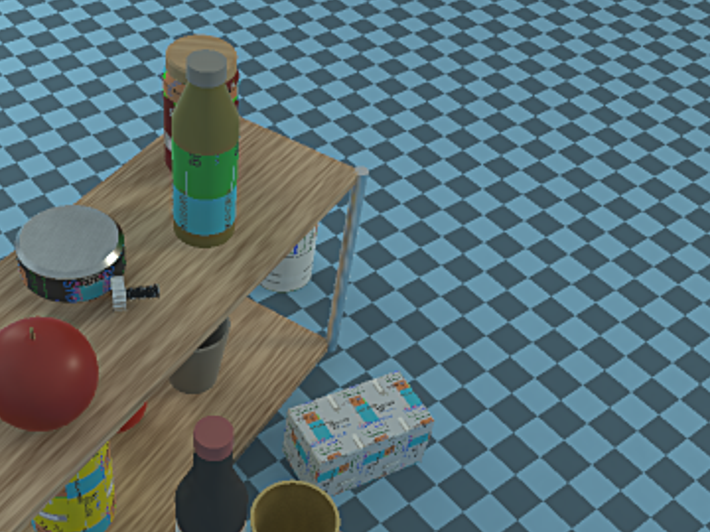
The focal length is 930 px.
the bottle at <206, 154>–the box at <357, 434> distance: 32.3 cm
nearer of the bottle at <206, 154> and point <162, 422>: the bottle at <206, 154>
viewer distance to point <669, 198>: 133.6 cm
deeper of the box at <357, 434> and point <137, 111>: point <137, 111>
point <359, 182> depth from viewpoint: 88.2 cm
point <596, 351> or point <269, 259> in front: point <269, 259>
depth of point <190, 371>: 93.2 cm
